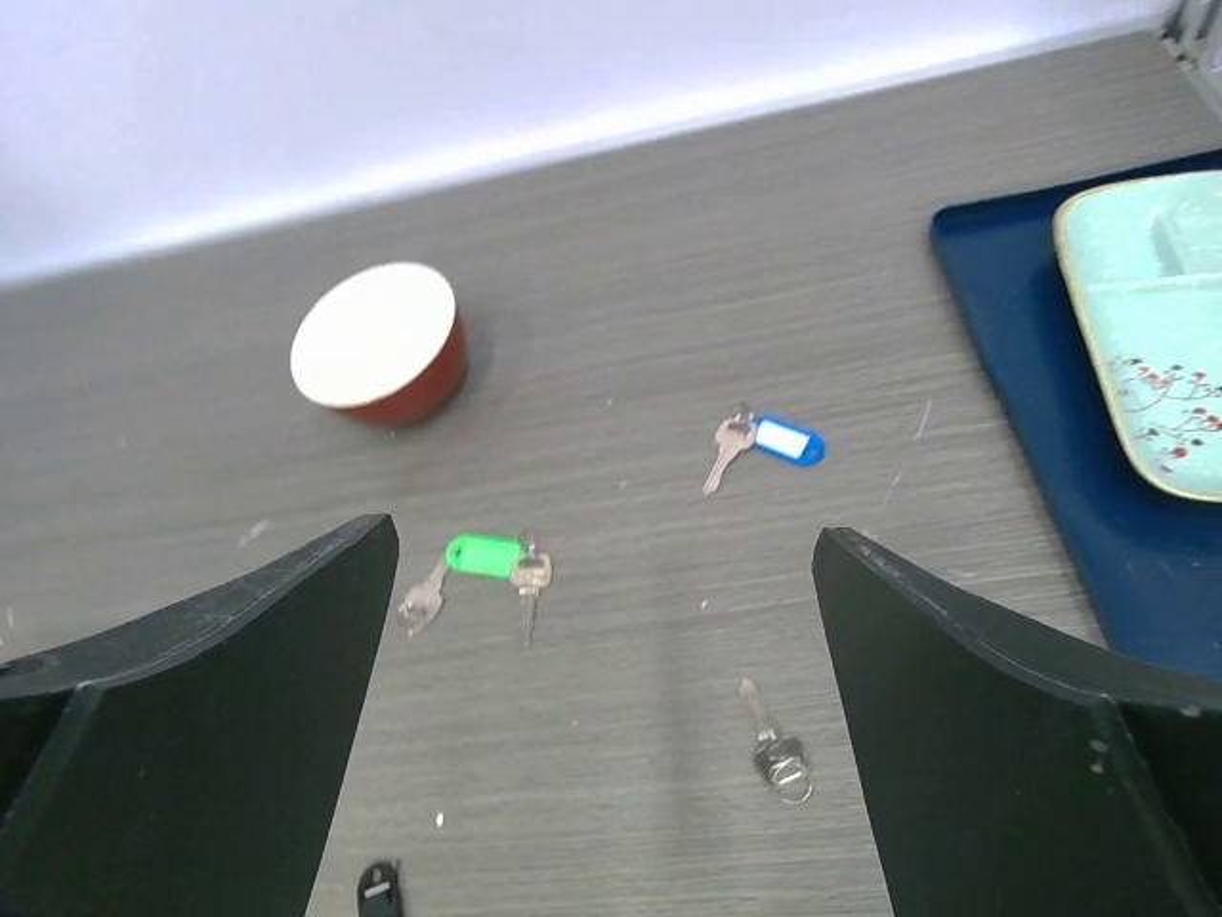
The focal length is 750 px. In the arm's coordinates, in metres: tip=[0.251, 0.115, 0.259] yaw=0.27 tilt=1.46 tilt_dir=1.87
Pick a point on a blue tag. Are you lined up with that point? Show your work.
Blue tag: at (795, 444)
Going straight down, the gripper lands at: (744, 779)
Error right in the image ≈ 0.045 m
Error up in the image ≈ 0.179 m
Image right, in the arm's axes = (cos(yaw), sin(yaw)) = (cos(0.27), sin(0.27)) = (0.964, 0.267)
Image up, in the arm's axes = (-sin(yaw), cos(yaw)) = (-0.267, 0.964)
Move = error right * image right + error up * image up = 0.045 * (0.964, 0.267) + 0.179 * (-0.267, 0.964) = (-0.004, 0.185) m
New position = tip + move = (0.251, 0.115) + (-0.004, 0.185) = (0.247, 0.300) m
Distance to move = sqrt((-0.004)^2 + 0.185^2) = 0.185 m
Lined up (within 0.02 m)? 0.185 >= 0.02, so no
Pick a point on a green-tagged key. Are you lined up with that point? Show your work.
Green-tagged key: at (478, 554)
Going straight down, the gripper lands at: (744, 779)
Error right in the image ≈ -0.144 m
Error up in the image ≈ 0.128 m
Image right, in the arm's axes = (cos(yaw), sin(yaw)) = (cos(0.27), sin(0.27)) = (0.964, 0.267)
Image up, in the arm's axes = (-sin(yaw), cos(yaw)) = (-0.267, 0.964)
Move = error right * image right + error up * image up = -0.144 * (0.964, 0.267) + 0.128 * (-0.267, 0.964) = (-0.173, 0.085) m
New position = tip + move = (0.251, 0.115) + (-0.173, 0.085) = (0.078, 0.200) m
Distance to move = sqrt((-0.173)^2 + 0.085^2) = 0.193 m
Lined up (within 0.02 m)? 0.193 >= 0.02, so no
